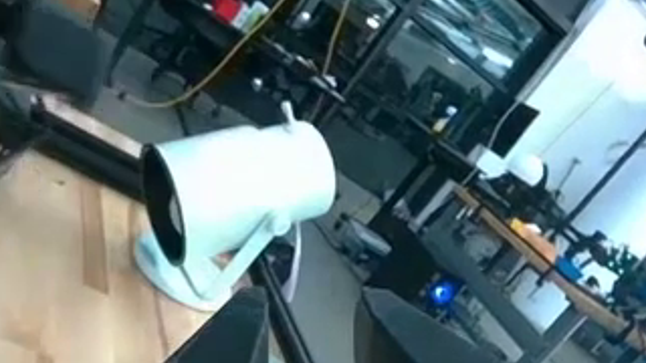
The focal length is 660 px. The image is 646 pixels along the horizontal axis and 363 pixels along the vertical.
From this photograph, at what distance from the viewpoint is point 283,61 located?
4112 millimetres

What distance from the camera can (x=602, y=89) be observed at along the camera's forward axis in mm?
4566

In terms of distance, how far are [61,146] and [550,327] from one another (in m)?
2.828

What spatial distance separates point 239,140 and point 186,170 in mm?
59

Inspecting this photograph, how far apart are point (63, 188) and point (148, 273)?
0.125 m

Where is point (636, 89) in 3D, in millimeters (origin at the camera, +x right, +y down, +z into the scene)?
(2039, -594, 4519)

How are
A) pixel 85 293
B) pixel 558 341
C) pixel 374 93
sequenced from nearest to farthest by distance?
1. pixel 85 293
2. pixel 558 341
3. pixel 374 93

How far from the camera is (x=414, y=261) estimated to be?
356.3cm

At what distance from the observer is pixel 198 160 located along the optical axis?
53.2 cm

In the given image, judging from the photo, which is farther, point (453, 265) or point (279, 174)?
point (453, 265)

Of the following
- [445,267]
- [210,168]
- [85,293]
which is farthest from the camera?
[445,267]

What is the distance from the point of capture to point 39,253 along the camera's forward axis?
0.486 m

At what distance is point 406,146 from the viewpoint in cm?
457.6

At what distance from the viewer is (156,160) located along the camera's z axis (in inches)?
22.33

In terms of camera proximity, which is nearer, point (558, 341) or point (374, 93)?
point (558, 341)

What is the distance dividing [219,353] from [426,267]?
3.462 metres

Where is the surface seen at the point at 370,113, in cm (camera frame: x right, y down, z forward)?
(30.3, -44.5, 445.9)

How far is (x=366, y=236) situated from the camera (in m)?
3.881

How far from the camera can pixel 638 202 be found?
3.959 m

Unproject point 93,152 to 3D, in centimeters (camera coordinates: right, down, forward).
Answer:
(-24.2, -3.1, 67.7)

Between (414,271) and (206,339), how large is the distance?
352.1 cm

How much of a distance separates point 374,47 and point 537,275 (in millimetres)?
1818
